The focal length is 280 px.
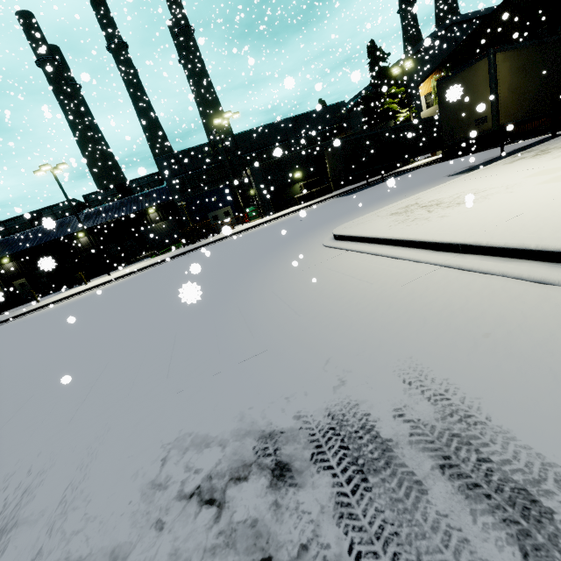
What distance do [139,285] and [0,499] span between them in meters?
13.1

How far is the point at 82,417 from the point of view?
392 centimetres

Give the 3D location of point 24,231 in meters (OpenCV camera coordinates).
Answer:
(-32.74, -6.23, 35.94)

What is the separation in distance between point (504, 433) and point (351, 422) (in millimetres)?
1033

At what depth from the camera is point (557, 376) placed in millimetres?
2104

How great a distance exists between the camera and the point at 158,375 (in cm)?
436

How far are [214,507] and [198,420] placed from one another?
41.9 inches

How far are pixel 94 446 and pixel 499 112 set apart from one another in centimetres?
1566

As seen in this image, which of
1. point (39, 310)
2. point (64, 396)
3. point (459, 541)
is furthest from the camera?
point (39, 310)

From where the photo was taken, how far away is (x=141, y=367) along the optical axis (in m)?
4.85

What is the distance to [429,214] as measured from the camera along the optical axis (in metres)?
6.99

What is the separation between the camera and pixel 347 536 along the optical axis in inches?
64.0

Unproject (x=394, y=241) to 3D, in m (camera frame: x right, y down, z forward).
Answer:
(2.46, -0.85, 6.09)

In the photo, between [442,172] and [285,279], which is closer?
[285,279]

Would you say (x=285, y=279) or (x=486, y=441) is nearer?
(x=486, y=441)

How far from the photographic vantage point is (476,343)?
2709mm

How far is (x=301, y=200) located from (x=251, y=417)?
89.7 feet

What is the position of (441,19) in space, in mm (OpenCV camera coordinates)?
(26199, -42475, 45688)

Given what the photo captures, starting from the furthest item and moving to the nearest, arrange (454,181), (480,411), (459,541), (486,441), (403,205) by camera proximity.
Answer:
1. (454,181)
2. (403,205)
3. (480,411)
4. (486,441)
5. (459,541)

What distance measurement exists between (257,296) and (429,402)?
14.7ft

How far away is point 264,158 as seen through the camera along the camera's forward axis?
3550cm

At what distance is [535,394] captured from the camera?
2037 mm

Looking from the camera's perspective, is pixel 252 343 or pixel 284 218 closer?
pixel 252 343
